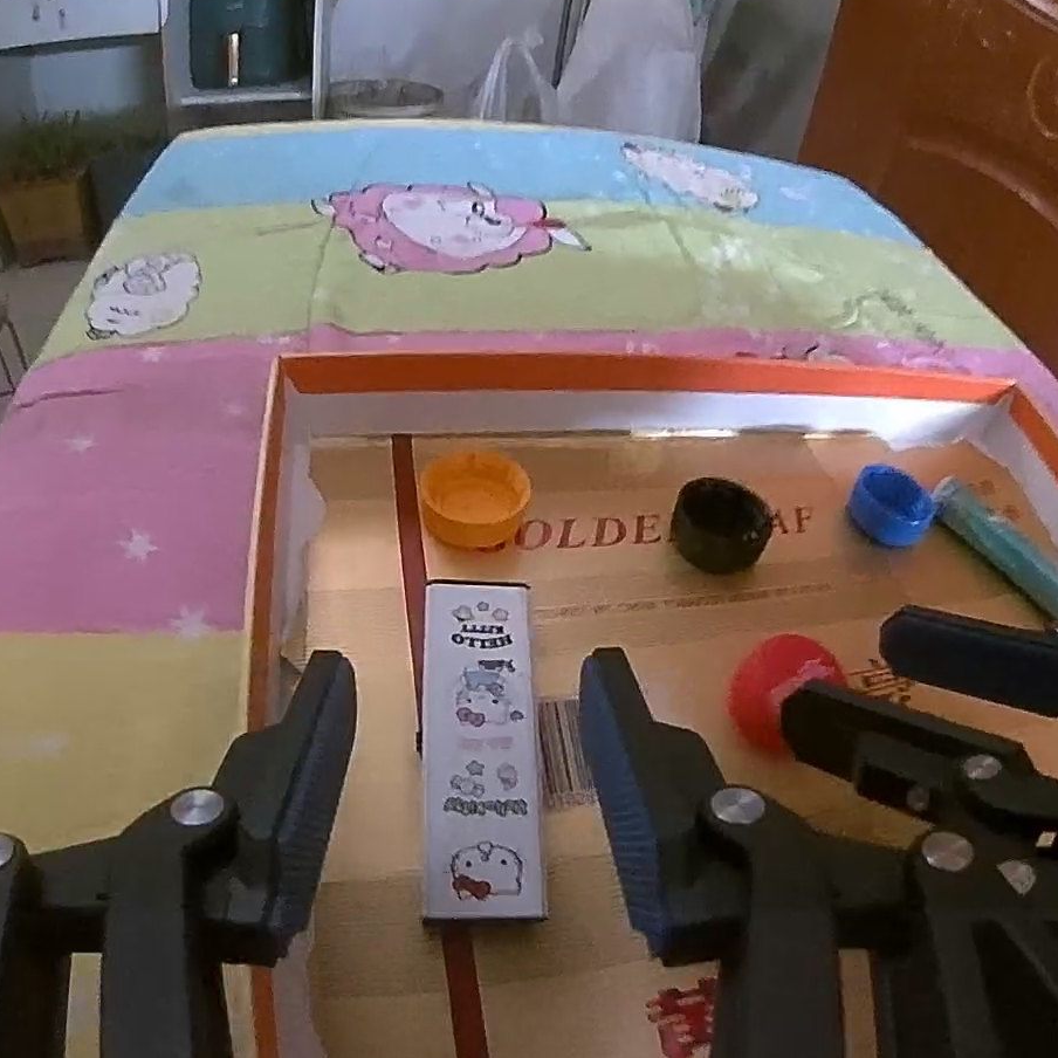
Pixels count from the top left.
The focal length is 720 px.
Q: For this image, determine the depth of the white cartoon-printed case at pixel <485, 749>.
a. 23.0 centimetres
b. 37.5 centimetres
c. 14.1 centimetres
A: c.
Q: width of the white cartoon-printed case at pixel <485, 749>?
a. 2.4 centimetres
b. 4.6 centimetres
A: a.
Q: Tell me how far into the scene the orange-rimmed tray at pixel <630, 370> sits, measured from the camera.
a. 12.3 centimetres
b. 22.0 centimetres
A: b.
